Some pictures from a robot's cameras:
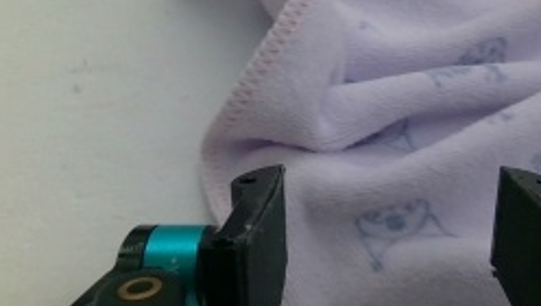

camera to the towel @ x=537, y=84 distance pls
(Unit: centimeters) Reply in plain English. It's roughly 12.8 centimetres from the lens.
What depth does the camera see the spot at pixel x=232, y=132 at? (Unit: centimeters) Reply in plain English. Roughly 11.0 centimetres.
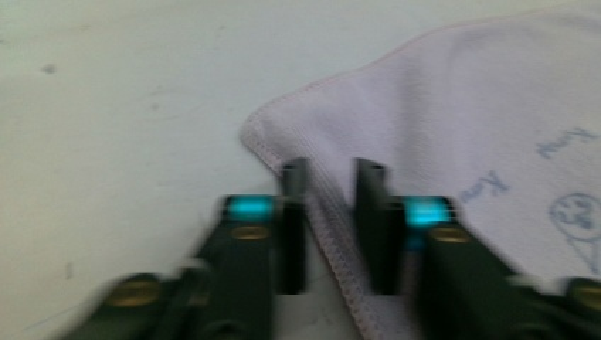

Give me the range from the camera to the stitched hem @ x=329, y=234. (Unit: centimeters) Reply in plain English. Close to 9.0 centimetres.
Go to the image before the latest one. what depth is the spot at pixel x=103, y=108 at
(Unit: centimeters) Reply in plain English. Depth: 15.7 centimetres.
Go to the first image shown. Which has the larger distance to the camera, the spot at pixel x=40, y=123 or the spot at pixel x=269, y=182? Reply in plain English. The spot at pixel x=40, y=123 is the more distant one.
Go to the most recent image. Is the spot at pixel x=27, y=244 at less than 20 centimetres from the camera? Yes
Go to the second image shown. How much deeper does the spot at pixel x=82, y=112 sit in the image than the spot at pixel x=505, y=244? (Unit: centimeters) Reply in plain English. Depth difference is 3.8 centimetres.
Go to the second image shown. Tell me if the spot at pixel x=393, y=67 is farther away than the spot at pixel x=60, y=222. Yes
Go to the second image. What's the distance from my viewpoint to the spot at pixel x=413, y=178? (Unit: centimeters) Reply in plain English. 10.2 centimetres from the camera.
